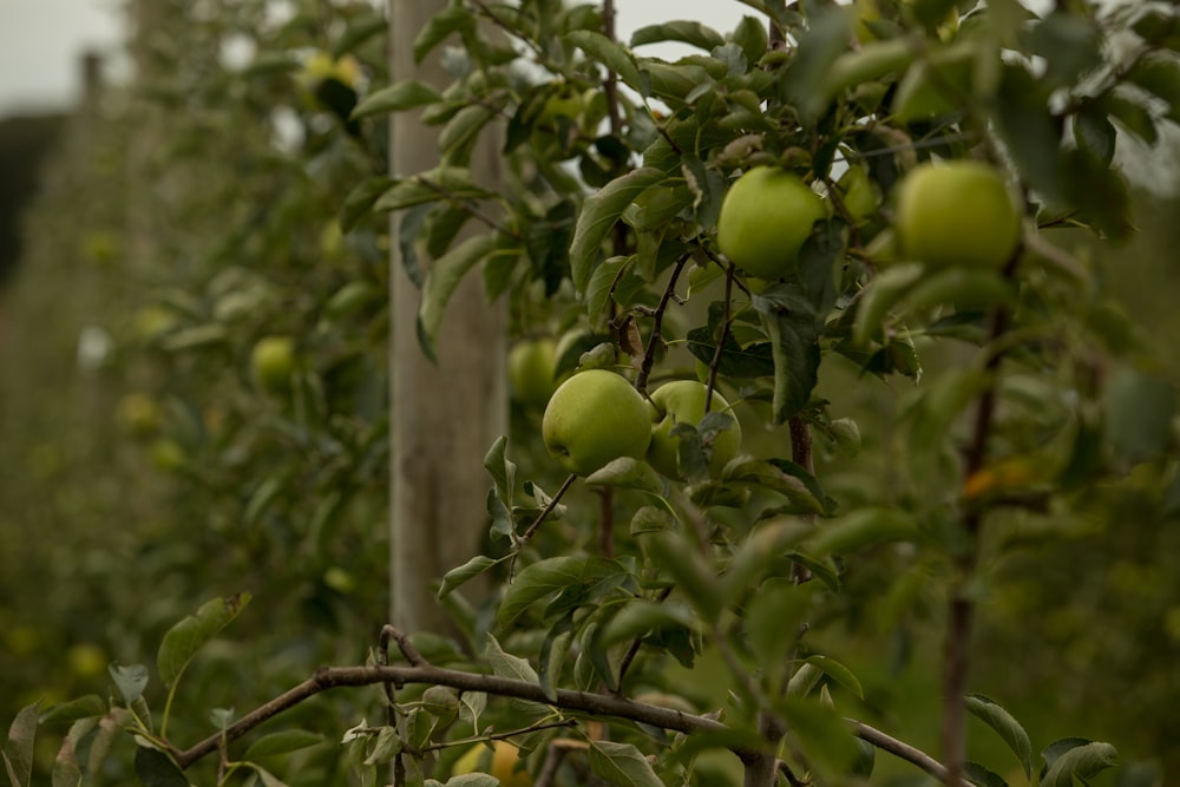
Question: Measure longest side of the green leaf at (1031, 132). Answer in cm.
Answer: Approximately 7.9 cm.

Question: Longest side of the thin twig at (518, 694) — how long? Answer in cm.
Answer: I make the thin twig at (518, 694) about 56.4 cm.

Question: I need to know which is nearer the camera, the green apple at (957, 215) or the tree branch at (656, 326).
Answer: Going with the green apple.

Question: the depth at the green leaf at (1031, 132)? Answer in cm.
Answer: About 87.2 cm from the camera.

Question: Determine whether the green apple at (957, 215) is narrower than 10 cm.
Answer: Yes.

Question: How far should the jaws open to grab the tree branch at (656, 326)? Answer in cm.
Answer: Around 0.6 cm, I'd say.

